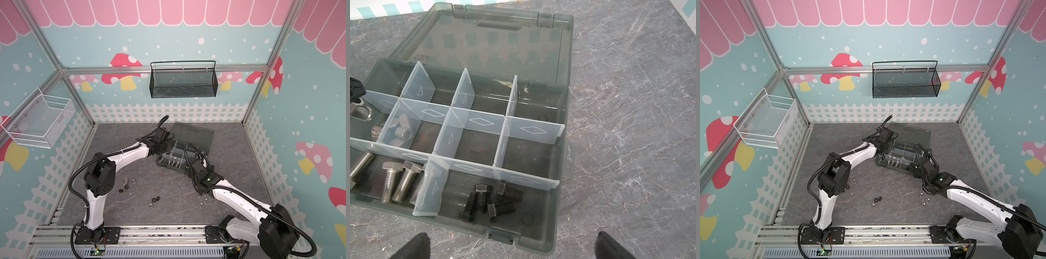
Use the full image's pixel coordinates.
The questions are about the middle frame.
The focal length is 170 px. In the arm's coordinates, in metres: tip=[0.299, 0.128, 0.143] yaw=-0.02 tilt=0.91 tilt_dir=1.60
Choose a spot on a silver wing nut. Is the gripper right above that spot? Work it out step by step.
Silver wing nut: pixel (359, 113)
Going straight down, the gripper lands at: (516, 239)
Offset right in the image ≈ -0.211 m
Offset up in the image ≈ 0.147 m
Image right, in the arm's axes = (cos(yaw), sin(yaw)) = (cos(-0.02), sin(-0.02)) = (1.000, -0.020)
Image up, in the arm's axes = (-sin(yaw), cos(yaw)) = (0.020, 1.000)
Move = offset right × image right + offset up × image up = -0.211 × (1.000, -0.020) + 0.147 × (0.020, 1.000) = (-0.208, 0.151) m
New position = tip + move = (0.299, 0.128) + (-0.208, 0.151) = (0.091, 0.279) m
Length of the move = √((-0.208)² + 0.151²) = 0.257 m
Lined up (within 0.02 m)? 0.257 ≥ 0.02, so no
